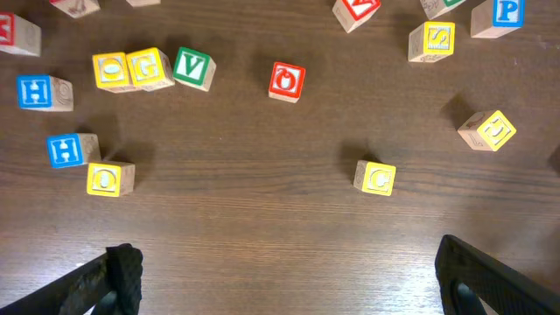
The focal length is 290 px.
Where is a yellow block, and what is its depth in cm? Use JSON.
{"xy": [438, 31], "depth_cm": 28.5}
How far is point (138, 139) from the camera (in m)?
0.304
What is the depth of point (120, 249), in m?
0.086
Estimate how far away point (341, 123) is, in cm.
31.2
